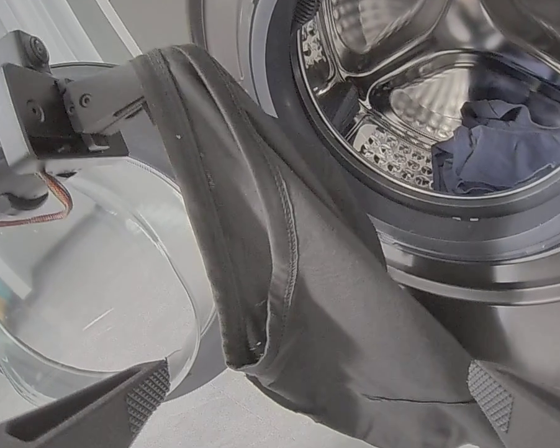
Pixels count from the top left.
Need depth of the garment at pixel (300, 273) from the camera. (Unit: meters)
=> Depth: 0.183 m.
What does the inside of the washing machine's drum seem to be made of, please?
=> Shiny metal, probably stainless steel
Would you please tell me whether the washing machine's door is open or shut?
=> The washing machine's door is open.
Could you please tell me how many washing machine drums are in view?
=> There is one washing machine drum in view.
